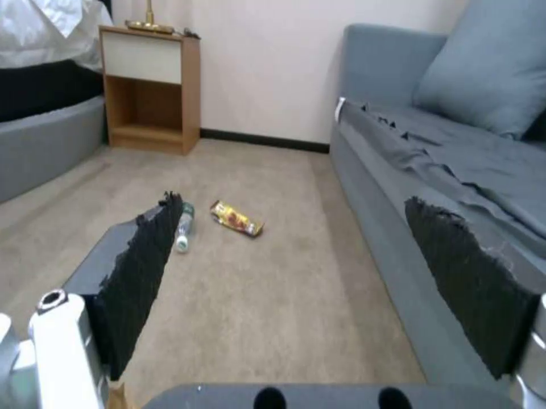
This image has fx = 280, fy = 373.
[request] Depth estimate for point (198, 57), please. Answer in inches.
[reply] About 61.9 in.
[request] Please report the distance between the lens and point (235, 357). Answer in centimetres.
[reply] It's about 55.8 cm away.
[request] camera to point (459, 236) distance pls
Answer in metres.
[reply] Its depth is about 0.093 m.
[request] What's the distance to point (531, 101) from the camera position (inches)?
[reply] About 35.2 in.
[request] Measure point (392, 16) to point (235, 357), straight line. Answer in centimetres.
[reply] They're about 160.0 cm apart.
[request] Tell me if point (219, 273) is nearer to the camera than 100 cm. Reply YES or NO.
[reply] YES
